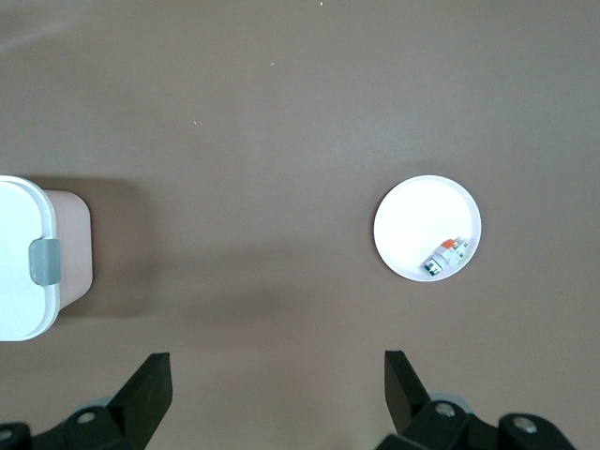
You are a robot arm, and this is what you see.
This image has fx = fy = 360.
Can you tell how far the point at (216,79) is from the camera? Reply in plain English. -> About 62.5 cm from the camera.
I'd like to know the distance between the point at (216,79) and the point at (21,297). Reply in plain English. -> Close to 45.1 cm.
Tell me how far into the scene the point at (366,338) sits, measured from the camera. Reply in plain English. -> It's about 66.6 cm away.
